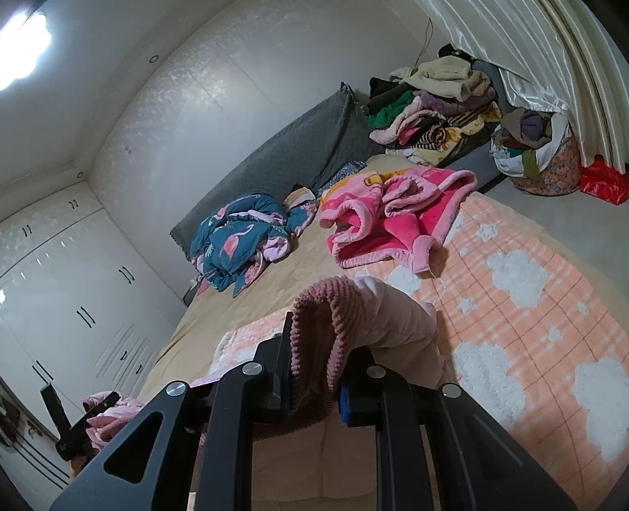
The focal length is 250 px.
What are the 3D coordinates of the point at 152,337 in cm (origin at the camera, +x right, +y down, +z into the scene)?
(-178.7, 89.8, 221.5)

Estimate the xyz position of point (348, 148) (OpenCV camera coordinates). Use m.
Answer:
(0.271, -0.851, 1.841)

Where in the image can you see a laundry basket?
[539,157]

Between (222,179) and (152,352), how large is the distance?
77.48 inches

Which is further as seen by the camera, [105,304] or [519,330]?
[105,304]

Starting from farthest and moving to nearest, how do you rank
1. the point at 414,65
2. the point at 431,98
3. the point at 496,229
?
1. the point at 414,65
2. the point at 431,98
3. the point at 496,229

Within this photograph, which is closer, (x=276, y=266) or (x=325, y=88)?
(x=276, y=266)

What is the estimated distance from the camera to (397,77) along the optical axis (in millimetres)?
1438

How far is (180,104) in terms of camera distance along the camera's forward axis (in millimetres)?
1871

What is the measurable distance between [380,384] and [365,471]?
29.6 centimetres

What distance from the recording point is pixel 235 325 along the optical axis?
3.177 ft

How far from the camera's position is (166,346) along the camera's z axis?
4.630 feet

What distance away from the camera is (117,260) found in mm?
2264

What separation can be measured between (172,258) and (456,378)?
9.885 ft

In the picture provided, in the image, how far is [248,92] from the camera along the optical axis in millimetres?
1853

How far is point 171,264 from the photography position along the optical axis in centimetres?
265.7

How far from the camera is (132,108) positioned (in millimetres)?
1832

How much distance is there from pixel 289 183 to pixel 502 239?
1.79m
